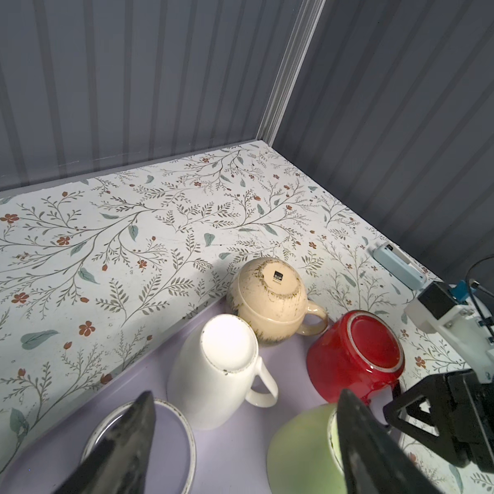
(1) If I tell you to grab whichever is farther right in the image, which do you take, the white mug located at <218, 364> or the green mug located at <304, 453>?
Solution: the green mug
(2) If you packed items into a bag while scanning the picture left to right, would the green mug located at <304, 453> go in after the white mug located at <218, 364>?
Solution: yes
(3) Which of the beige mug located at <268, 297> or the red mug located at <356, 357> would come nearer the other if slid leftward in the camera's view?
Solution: the red mug
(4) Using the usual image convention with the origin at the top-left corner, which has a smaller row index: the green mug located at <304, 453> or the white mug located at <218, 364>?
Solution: the white mug
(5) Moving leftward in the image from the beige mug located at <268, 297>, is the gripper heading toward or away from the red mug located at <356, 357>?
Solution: away from
